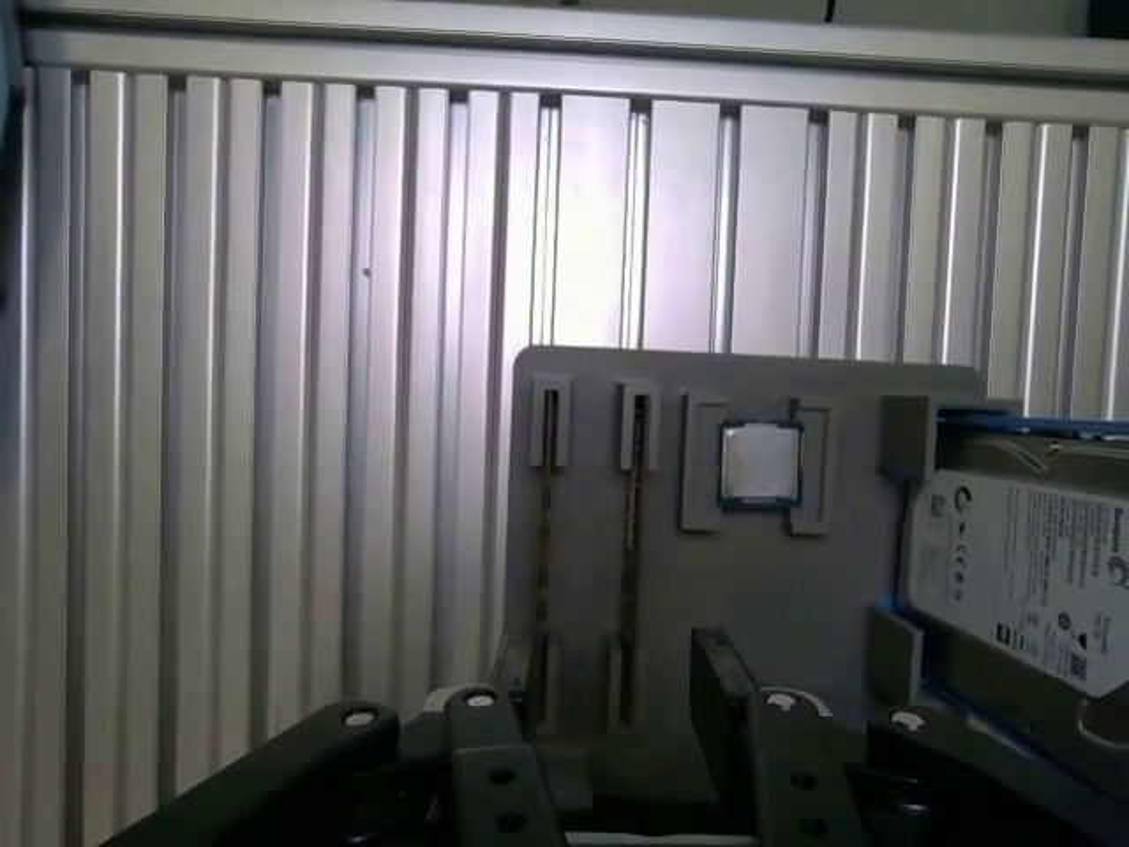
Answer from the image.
For the gray holder near x=794, y=600 versus the processor chip in the camera frame, the vertical direction is down.
In camera directions, the processor chip near x=761, y=463 must be moved to the ram near x=630, y=549 by 5.3 cm left, 3.7 cm down and 0.9 cm forward.
to get centred horizontally in the frame, the gray holder near x=794, y=600 needs to go left.
